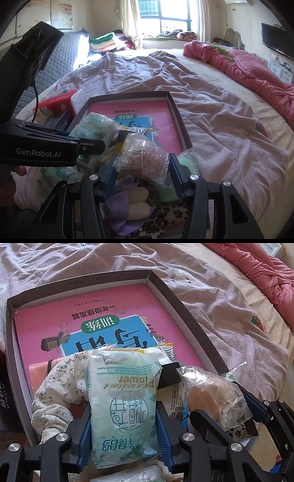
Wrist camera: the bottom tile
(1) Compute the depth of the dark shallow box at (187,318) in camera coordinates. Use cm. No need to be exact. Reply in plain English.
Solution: The estimated depth of the dark shallow box at (187,318) from the camera is 23 centimetres.
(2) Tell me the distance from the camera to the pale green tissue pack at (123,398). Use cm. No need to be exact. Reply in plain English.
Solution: The camera sees the pale green tissue pack at (123,398) at a depth of 10 centimetres.
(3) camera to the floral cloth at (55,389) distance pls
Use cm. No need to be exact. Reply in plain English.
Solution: The camera is separated from the floral cloth at (55,389) by 11 centimetres.
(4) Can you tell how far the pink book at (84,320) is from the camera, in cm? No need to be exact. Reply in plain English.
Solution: The range from the camera to the pink book at (84,320) is 19 centimetres.
